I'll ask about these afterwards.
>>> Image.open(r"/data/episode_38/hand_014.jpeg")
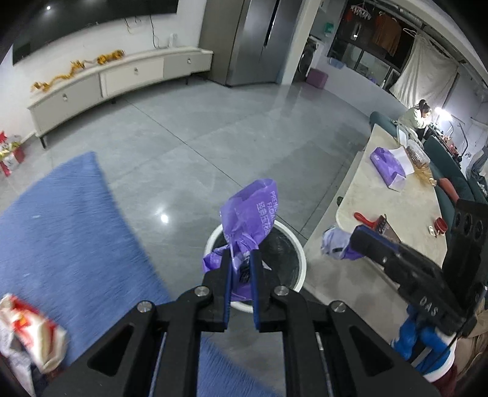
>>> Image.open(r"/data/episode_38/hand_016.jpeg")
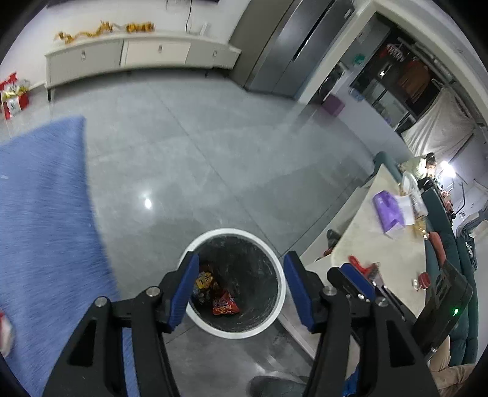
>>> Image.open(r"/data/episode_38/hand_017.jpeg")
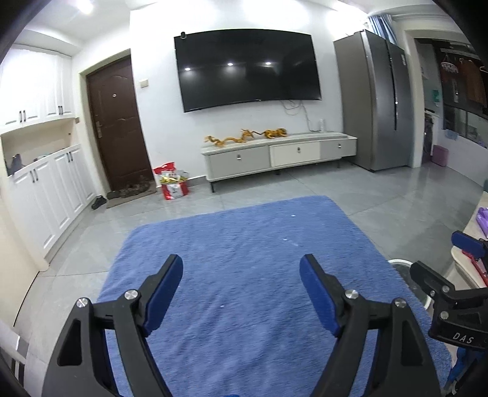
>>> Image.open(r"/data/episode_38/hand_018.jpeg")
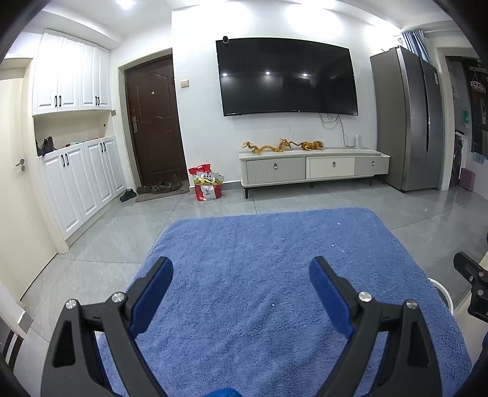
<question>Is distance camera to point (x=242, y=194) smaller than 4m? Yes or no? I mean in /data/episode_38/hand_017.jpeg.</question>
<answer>Yes.</answer>
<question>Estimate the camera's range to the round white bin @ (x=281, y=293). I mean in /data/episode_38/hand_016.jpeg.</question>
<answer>0.390m.</answer>
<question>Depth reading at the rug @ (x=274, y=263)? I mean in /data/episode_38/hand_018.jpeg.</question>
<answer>0.347m.</answer>
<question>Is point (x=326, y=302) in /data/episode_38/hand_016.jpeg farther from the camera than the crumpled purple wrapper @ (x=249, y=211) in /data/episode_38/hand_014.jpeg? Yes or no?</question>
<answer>No.</answer>
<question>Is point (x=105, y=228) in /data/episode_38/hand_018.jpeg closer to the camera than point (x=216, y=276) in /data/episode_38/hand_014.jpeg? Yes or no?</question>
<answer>No.</answer>
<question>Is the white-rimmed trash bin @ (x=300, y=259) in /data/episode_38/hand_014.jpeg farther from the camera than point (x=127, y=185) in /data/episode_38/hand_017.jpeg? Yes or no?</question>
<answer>No.</answer>
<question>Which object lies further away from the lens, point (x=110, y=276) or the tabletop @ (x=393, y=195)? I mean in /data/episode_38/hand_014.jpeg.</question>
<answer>The tabletop @ (x=393, y=195).</answer>
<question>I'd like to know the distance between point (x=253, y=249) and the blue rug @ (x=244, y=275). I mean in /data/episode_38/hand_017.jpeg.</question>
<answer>0.070m.</answer>
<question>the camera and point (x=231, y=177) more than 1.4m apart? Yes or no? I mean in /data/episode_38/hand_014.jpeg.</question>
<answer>No.</answer>
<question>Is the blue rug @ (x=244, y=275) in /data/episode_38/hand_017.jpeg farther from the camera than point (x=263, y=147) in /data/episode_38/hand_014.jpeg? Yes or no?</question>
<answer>No.</answer>
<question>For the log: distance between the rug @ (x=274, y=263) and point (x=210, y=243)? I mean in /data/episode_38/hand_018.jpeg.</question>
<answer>0.163m.</answer>
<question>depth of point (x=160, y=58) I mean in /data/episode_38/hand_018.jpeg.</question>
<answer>1.860m.</answer>
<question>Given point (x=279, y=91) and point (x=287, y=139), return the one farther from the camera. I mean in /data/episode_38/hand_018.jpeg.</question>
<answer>Point (x=287, y=139).</answer>
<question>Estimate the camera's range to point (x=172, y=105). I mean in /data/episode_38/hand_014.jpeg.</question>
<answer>1.267m.</answer>
